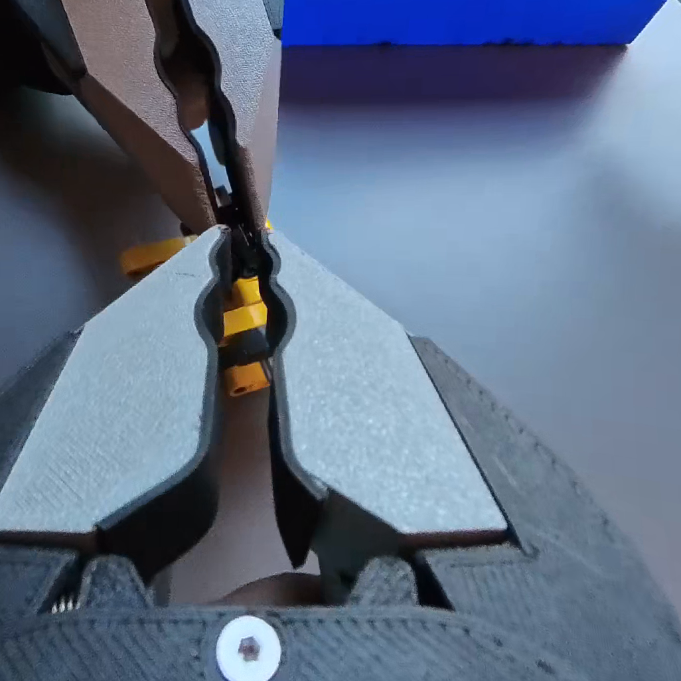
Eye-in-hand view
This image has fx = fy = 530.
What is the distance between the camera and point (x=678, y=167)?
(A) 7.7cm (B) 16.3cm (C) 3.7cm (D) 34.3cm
(D)
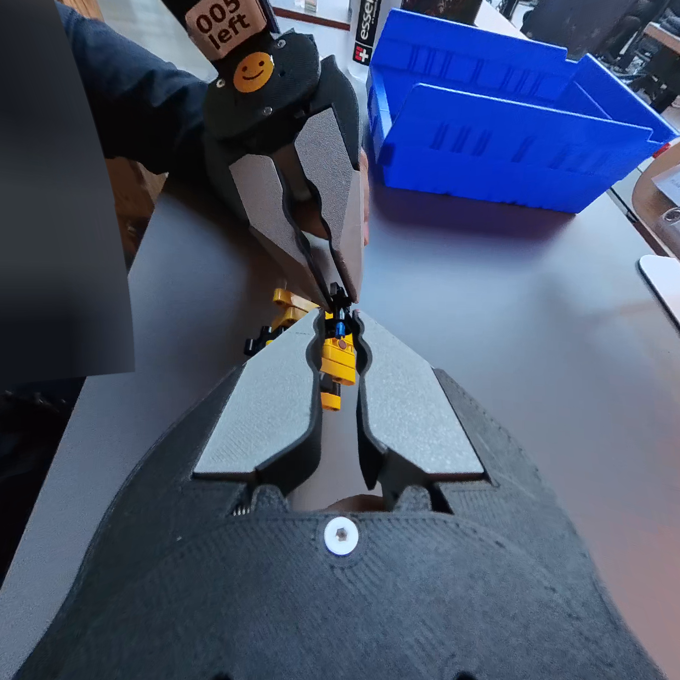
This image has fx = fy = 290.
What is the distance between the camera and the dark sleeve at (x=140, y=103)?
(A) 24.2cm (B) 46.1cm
(A)
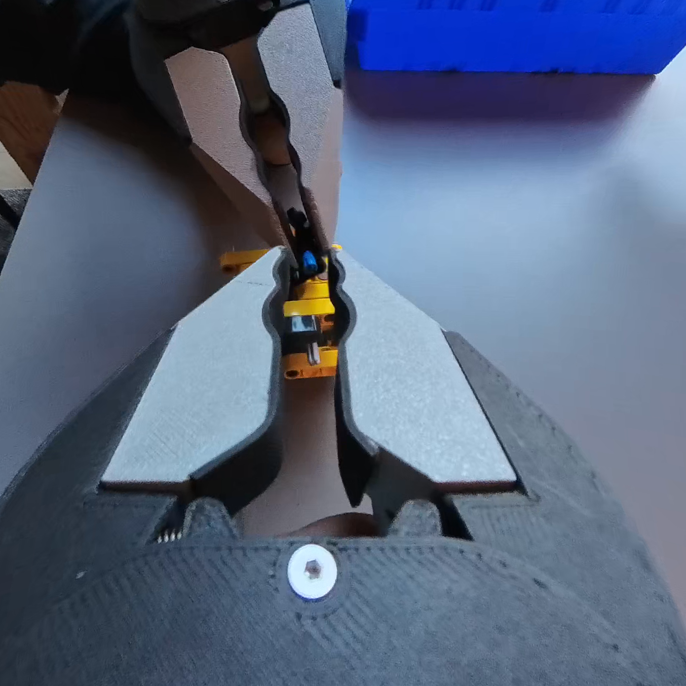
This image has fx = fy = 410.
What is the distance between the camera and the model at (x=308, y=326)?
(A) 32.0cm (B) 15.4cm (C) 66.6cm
(B)
